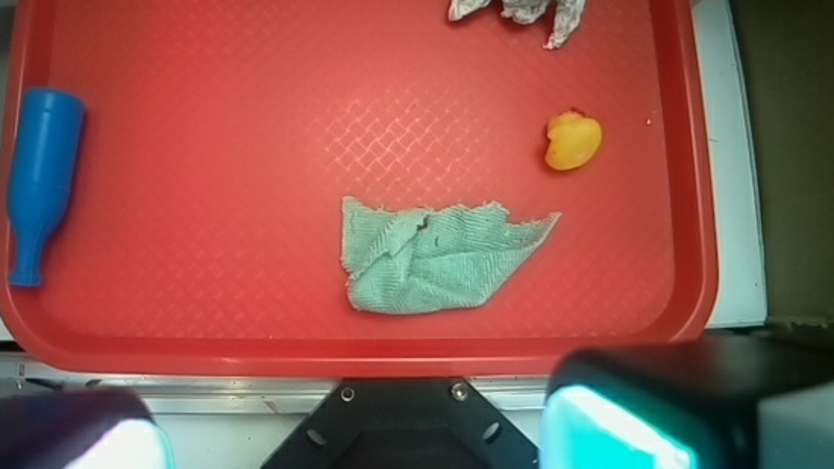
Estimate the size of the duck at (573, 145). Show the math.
Real size ≈ 3.2 cm
Edge pixels: (571, 170), (576, 113)
Apparent size = √((576 − 571)² + (170 − 113)²) = 57 px
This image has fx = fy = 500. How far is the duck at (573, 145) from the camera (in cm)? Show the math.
Depth = focal length × real size / apparent size = 500 × 3.2 / 57 = 28.1 cm
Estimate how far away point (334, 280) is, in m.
0.281
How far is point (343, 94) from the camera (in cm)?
29.2
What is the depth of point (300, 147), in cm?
28.8
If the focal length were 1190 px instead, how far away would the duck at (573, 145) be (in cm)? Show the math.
Depth = focal length × real size / apparent size = 1190 × 3.2 / 57 = 66.8 cm
